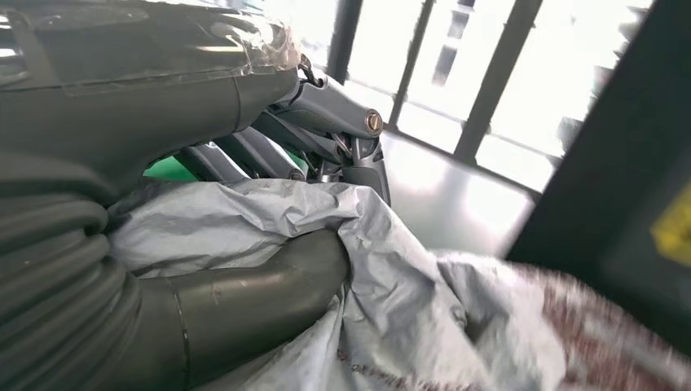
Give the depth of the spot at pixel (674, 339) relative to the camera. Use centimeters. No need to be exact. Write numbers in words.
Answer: twenty centimetres
